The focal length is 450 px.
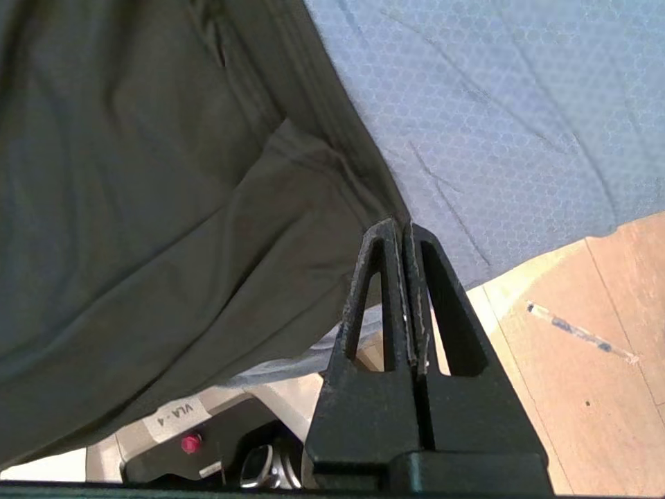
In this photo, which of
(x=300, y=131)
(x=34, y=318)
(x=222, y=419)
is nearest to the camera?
(x=300, y=131)

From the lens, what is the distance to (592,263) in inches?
30.17

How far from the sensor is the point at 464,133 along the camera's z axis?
0.264m

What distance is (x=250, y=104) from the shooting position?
27.3cm

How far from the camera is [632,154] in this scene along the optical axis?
259mm

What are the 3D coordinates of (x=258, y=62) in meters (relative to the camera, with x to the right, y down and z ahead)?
(-0.044, -0.113, 0.273)

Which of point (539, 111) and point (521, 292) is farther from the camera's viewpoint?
point (521, 292)

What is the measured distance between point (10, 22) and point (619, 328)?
2.993 feet

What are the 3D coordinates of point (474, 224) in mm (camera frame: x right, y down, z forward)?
(92, -16, 284)

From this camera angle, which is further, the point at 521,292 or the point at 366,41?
the point at 521,292

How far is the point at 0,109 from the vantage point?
0.293 m

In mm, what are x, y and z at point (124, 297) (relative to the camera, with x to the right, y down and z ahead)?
(-138, 32, 304)

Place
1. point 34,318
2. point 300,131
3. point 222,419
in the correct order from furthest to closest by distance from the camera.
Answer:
point 222,419 → point 34,318 → point 300,131

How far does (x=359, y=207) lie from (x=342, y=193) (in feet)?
0.044

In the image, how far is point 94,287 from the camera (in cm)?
30.9

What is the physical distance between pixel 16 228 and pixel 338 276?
21.8cm

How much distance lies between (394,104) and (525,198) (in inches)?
3.97

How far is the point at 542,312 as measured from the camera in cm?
79.4

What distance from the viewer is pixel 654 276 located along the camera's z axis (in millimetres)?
752

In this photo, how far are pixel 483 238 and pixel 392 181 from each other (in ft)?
0.244

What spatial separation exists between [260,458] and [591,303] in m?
0.622

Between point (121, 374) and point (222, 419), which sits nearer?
point (121, 374)

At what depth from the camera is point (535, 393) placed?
0.818m
